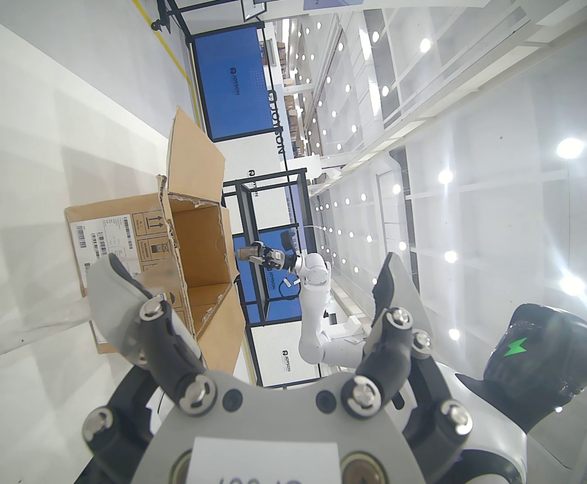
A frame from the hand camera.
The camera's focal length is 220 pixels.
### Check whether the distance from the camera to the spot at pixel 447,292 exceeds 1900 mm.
yes

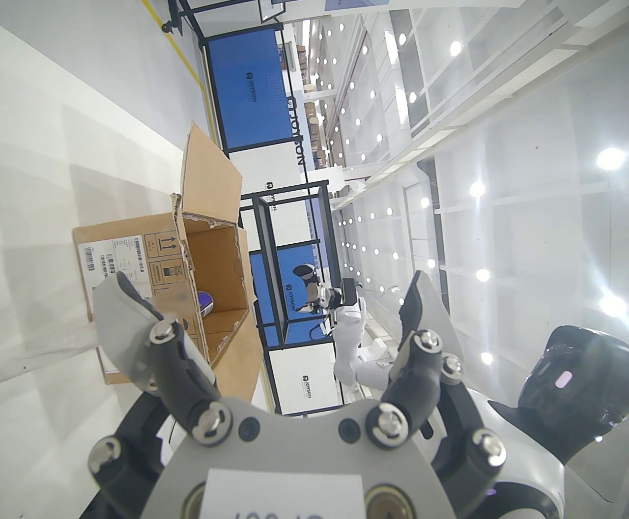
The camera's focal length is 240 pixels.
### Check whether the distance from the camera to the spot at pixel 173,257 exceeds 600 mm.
no

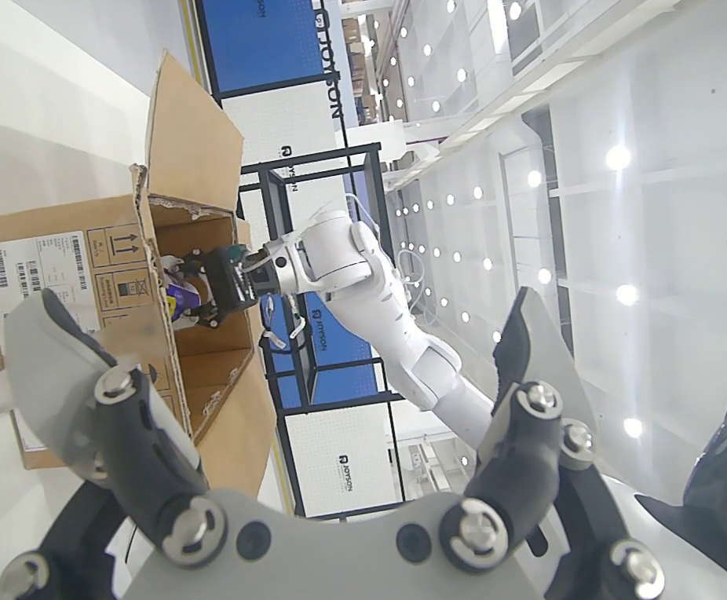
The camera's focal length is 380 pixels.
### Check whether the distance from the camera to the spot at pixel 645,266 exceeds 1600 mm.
yes

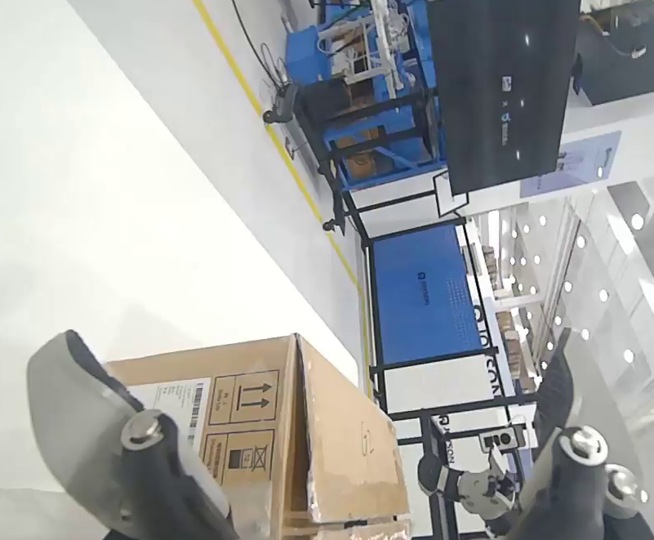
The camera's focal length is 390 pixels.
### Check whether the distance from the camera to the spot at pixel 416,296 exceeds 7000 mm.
no

